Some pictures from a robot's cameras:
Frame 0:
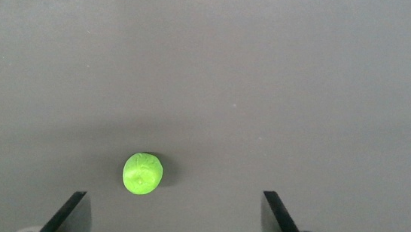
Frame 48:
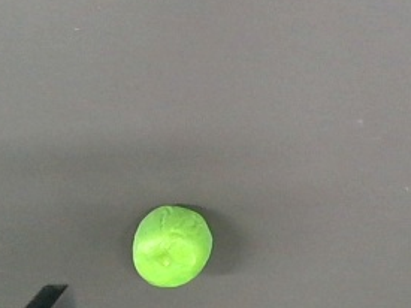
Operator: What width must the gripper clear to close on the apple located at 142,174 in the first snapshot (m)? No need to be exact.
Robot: around 0.08 metres
